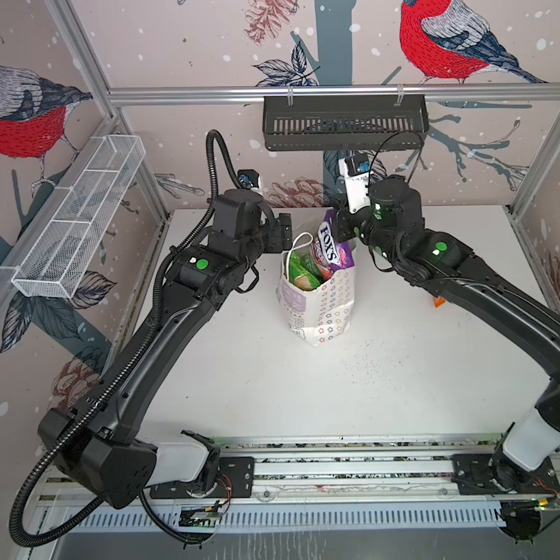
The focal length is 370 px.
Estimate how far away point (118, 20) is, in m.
0.820
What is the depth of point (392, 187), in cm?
52.0
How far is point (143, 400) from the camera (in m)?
0.475
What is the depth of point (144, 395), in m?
0.481
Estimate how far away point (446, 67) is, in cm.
92.8
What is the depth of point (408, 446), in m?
0.805
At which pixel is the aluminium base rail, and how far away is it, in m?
(382, 471), 0.761 m
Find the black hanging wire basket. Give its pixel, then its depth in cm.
(289, 126), 95.0 cm
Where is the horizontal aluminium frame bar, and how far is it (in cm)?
(268, 94), 95.2 cm
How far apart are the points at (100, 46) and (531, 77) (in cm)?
105.8
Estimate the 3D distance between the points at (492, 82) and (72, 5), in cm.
98.8
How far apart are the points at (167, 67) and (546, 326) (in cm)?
95.7
